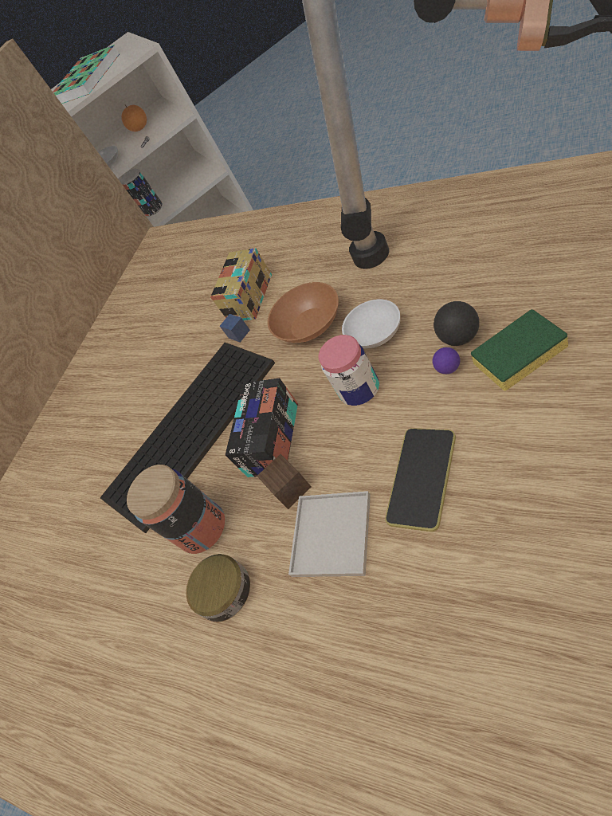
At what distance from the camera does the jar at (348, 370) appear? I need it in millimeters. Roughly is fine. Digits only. 827
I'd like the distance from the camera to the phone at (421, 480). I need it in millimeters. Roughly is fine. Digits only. 769
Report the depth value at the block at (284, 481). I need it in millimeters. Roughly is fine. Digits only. 808
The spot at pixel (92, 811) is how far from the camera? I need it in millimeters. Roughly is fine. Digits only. 704
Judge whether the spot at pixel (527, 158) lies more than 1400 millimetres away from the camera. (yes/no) yes
